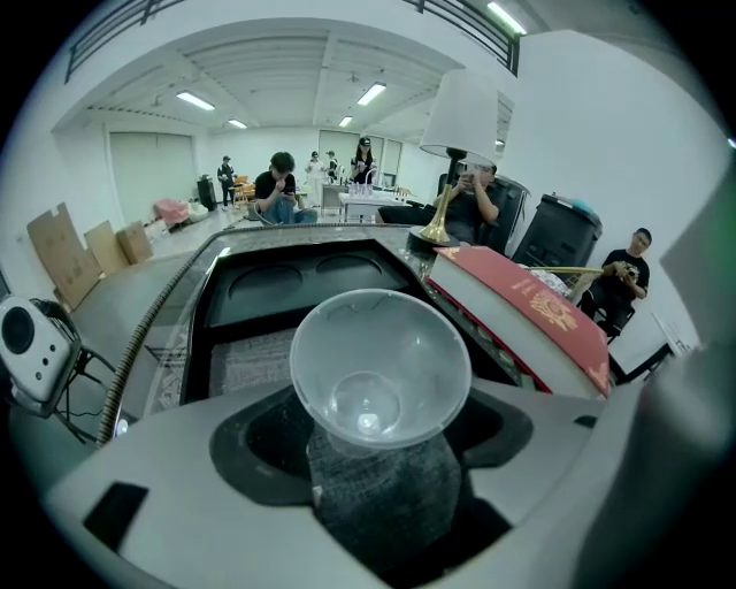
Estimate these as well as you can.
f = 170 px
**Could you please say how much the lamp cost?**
I'm sorry, but the photo can't show what the lamp cost.

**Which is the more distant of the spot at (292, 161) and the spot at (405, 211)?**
spot at (292, 161)

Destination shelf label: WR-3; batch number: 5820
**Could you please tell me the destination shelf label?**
The destination shelf label is WR-3.

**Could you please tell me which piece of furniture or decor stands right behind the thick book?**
A lamp with a gold base

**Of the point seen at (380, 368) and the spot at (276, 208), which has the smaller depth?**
point seen at (380, 368)

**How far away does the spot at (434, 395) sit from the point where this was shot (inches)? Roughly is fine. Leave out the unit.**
3

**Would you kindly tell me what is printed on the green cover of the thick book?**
The cover is red, with a gold design.

